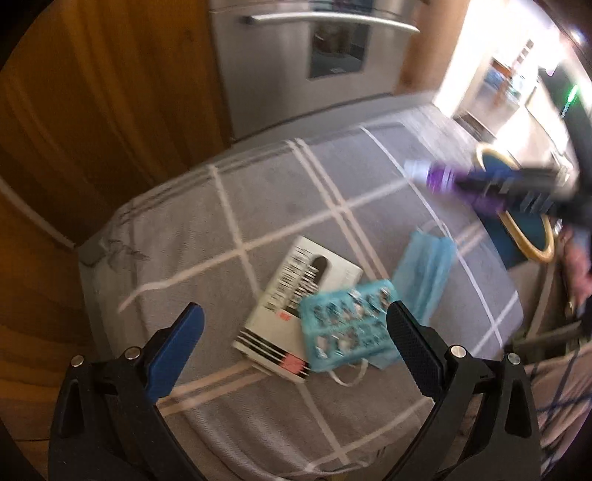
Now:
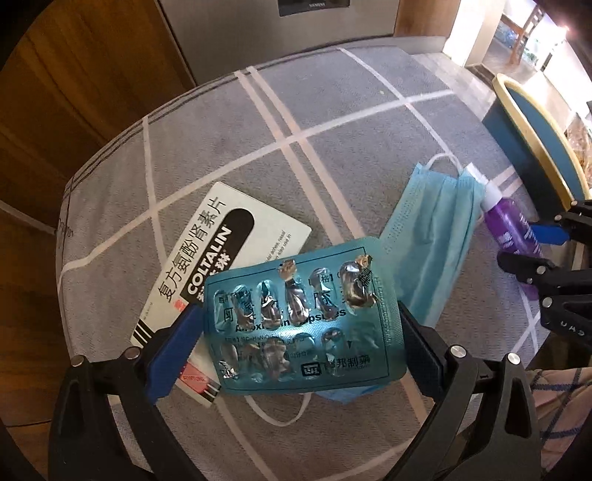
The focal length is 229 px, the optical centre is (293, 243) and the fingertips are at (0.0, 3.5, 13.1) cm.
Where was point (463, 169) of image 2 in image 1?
[445, 231]
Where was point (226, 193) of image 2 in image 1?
[308, 244]
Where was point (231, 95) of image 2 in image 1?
[291, 165]
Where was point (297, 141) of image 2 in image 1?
[343, 210]
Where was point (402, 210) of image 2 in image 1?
[408, 258]
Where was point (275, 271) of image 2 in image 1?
[347, 294]
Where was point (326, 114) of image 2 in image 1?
[359, 188]
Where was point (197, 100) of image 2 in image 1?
[263, 164]
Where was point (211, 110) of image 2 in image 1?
[277, 176]
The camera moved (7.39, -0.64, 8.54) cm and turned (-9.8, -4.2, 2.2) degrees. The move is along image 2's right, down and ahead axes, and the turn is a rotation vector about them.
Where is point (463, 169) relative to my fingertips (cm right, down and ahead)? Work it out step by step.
Same point in image 1: (445, 231)
Lens distortion: too large to triangulate
Depth ~ 13.9 cm
Right of the camera ~ 13.8 cm
Down from the camera ~ -6.0 cm
From the fingertips = (right, down, depth) - fingertips = (13.8, -6.0, 13.9) - (0.0, 3.5, 13.1) = (13.8, -9.5, 0.8) cm
Is that point where the fingertips would close? no
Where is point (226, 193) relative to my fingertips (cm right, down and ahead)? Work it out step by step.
Same point in image 1: (308, 244)
Lens distortion: small
With the camera's turn undone = (308, 244) rotated by (9.8, 4.2, -2.2) degrees = (325, 203)
Shift in x = 325 - 226 = 99 px
Pixels from centre = 325 - 293 = 32 px
Depth = (focal length * move right - pixels from centre * move ahead) / shift = (229 * 7.39 - 32 * 8.54) / 99 = (1692.31 - 273.28) / 99 = 1419.03 / 99 = 14.3 cm
Right of the camera ~ -4.4 cm
Down from the camera ~ -3.3 cm
From the fingertips = (right, down, depth) - fingertips = (-4.4, -3.3, 14.3) - (0.0, 3.5, 13.1) = (-4.4, -6.8, 1.2) cm
Is that point where the fingertips would close? no
